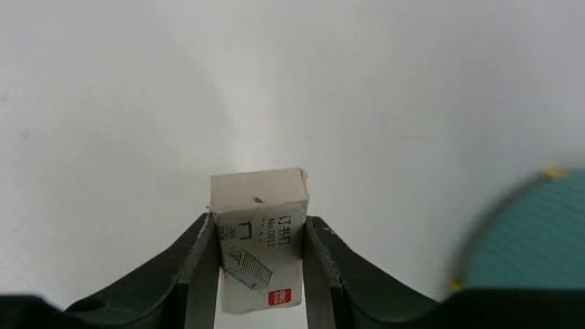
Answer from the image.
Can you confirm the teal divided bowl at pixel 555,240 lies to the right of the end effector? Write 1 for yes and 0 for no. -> 1
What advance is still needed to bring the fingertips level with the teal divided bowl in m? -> 0.028
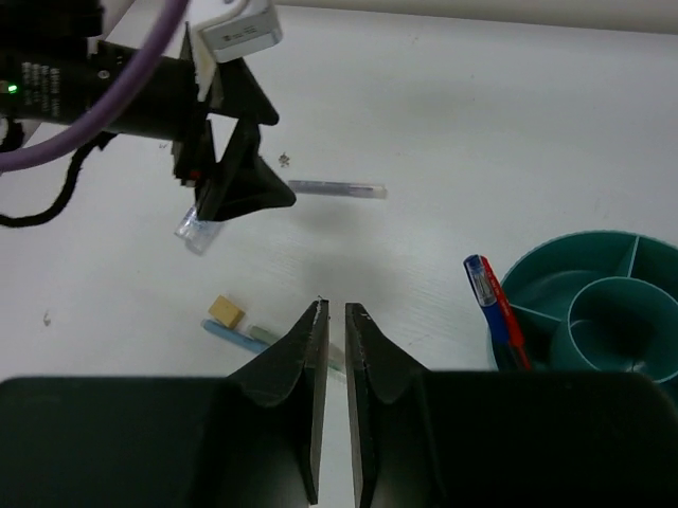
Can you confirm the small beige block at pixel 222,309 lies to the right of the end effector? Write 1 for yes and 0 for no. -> 0
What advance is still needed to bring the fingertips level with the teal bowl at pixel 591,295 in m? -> 0.072
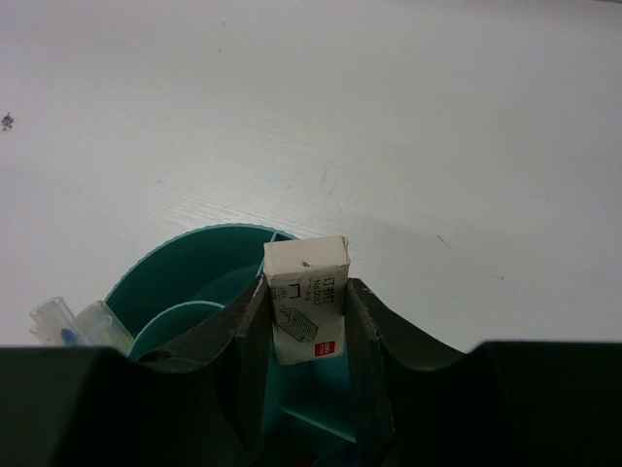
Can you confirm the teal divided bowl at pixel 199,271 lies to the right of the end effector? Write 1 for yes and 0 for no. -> 0
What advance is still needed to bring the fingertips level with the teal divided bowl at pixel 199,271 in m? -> 0.050
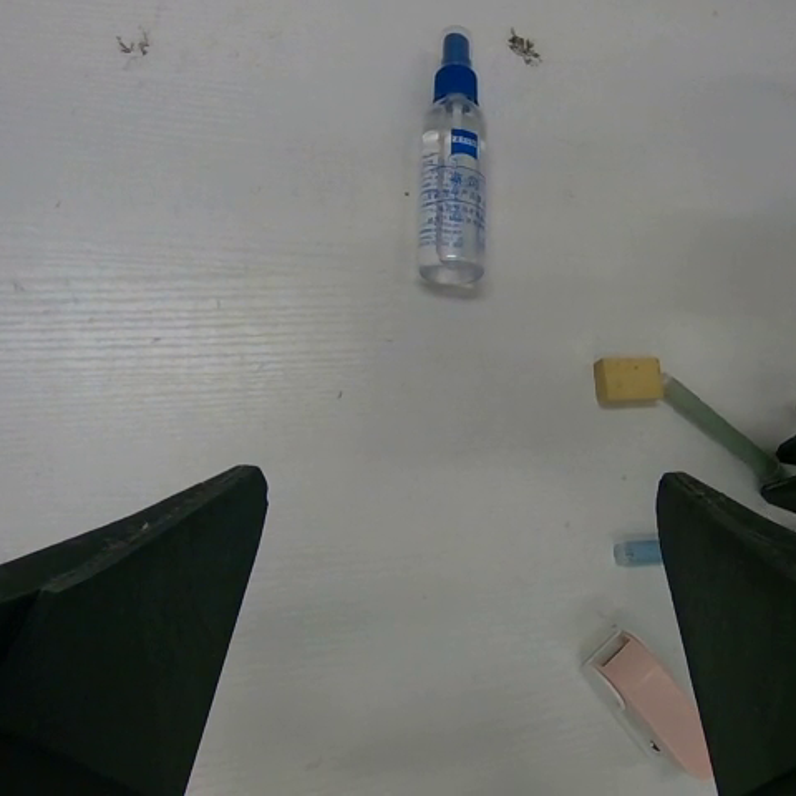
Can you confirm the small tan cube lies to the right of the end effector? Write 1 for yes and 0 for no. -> 1
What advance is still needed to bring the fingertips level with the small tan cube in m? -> 0.139
